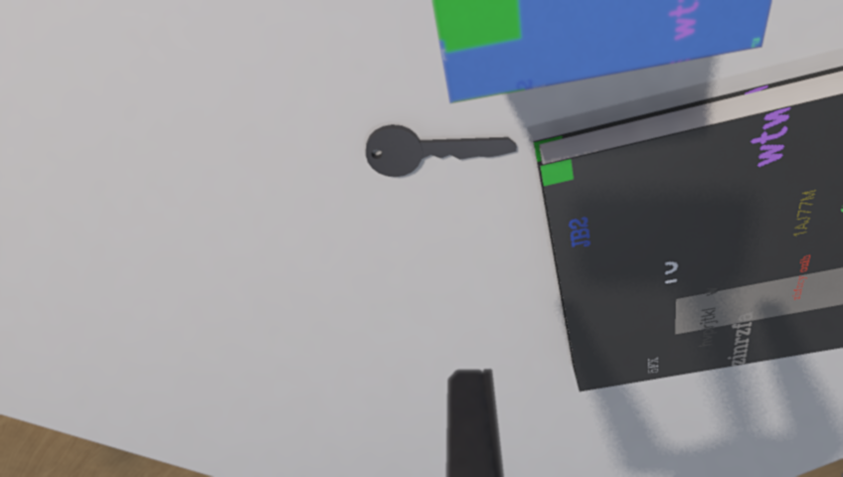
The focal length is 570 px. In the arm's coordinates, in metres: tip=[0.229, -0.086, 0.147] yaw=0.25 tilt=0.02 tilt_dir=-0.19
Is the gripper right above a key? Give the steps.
Key: pixel (413, 149)
Going straight down, the gripper lands at: (558, 77)
Gap right in the image ≈ -0.049 m
Gap up in the image ≈ -0.025 m
Image right, in the arm's axes = (cos(yaw), sin(yaw)) = (cos(0.25), sin(0.25)) = (0.969, 0.247)
Image up, in the arm's axes = (-sin(yaw), cos(yaw)) = (-0.247, 0.969)
Move = gap right × image right + gap up × image up = -0.049 × (0.969, 0.247) + (-0.025) × (-0.247, 0.969) = (-0.041, -0.036) m
Target = tip + move = (0.229, -0.086) + (-0.041, -0.036) = (0.188, -0.122) m
Distance to move = √((-0.041)² + (-0.036)²) = 0.055 m
Lined up (within 0.02 m)? 0.055 ≥ 0.02, so no
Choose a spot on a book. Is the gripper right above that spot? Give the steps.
Book: pixel (700, 233)
Going straight down, the gripper lands at: (558, 77)
Gap right in the image ≈ 0.060 m
Gap up in the image ≈ -0.057 m
Image right, in the arm's axes = (cos(yaw), sin(yaw)) = (cos(0.25), sin(0.25)) = (0.969, 0.247)
Image up, in the arm's axes = (-sin(yaw), cos(yaw)) = (-0.247, 0.969)
Move = gap right × image right + gap up × image up = 0.060 × (0.969, 0.247) + (-0.057) × (-0.247, 0.969) = (0.072, -0.040) m
Target = tip + move = (0.229, -0.086) + (0.072, -0.040) = (0.301, -0.126) m
Distance to move = √(0.072² + (-0.040)²) = 0.082 m
Lined up (within 0.02 m)? 0.082 ≥ 0.02, so no
